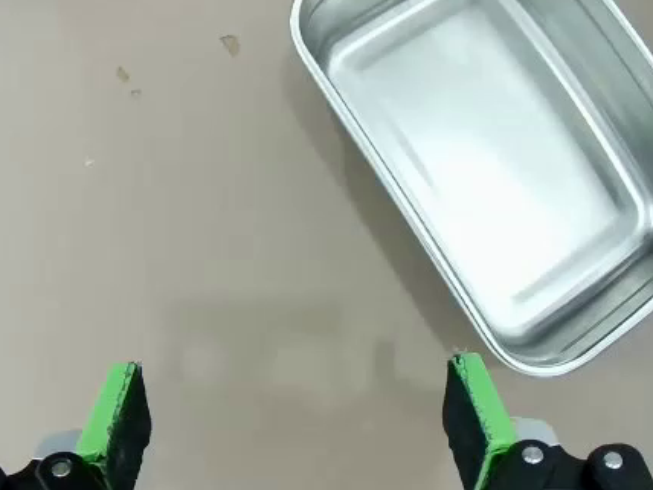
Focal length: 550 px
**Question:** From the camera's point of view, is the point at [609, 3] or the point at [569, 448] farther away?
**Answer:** The point at [569, 448].

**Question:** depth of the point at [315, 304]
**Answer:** 9.8 in.

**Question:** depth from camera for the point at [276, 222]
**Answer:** 10.0 in.

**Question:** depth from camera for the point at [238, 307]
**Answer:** 9.9 in.

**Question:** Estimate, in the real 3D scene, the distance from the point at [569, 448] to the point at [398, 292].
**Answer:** 4.5 in.

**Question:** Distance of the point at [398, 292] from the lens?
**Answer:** 9.8 in.

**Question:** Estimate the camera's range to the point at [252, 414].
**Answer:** 9.8 in.

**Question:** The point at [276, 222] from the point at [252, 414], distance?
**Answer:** 3.6 in.

